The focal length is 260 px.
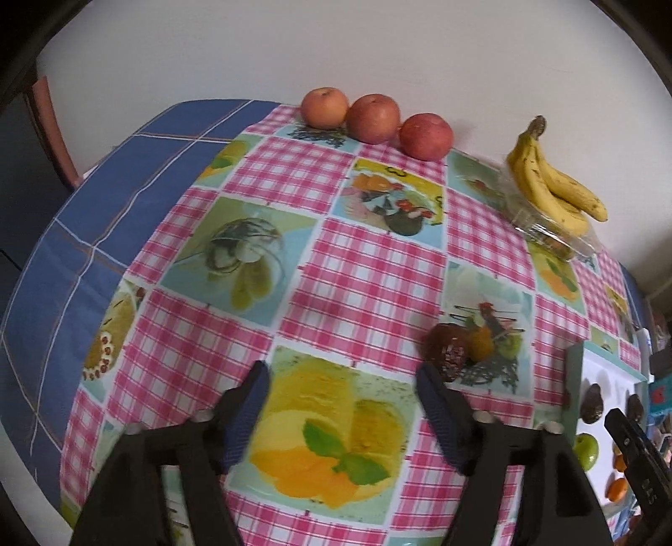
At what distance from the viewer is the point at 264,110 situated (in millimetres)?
335

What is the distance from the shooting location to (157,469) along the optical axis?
2.08 inches

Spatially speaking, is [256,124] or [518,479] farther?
[256,124]

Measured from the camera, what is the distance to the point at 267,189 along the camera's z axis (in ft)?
0.795

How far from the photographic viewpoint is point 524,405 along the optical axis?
175 millimetres

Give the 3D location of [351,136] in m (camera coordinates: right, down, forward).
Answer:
(0.016, -0.220, 0.310)

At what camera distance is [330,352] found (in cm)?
18.1

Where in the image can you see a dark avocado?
(447, 351)

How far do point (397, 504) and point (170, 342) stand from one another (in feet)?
0.678

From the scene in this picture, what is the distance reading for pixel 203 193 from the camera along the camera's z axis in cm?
23.5

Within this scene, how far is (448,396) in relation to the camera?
0.271 ft

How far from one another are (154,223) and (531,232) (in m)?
0.444

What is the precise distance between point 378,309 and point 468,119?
347 mm

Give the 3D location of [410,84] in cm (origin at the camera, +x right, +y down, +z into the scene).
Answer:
(10.6, -31.7, 28.1)

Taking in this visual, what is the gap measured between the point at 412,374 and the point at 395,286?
0.074 m

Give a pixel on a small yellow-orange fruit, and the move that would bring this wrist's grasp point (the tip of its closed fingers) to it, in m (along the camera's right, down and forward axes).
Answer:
[481,342], offset (0.112, 0.003, 0.049)

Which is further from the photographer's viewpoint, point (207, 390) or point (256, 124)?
point (256, 124)

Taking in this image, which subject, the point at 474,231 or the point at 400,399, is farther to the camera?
the point at 474,231

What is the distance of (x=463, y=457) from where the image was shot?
0.062 metres
